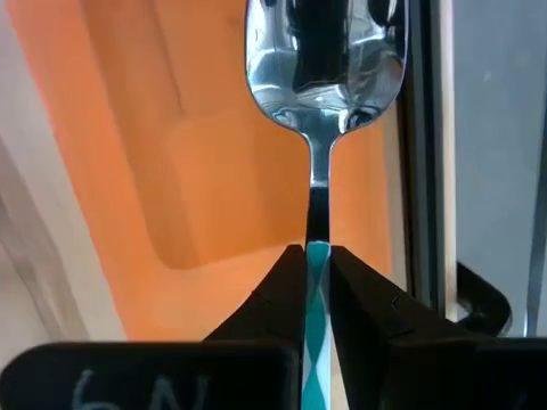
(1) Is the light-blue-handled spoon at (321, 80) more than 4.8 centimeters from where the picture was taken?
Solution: yes
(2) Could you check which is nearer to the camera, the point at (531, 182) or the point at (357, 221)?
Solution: the point at (357, 221)
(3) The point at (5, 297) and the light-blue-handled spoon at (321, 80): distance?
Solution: 22 centimeters
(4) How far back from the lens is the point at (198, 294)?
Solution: 24 centimeters
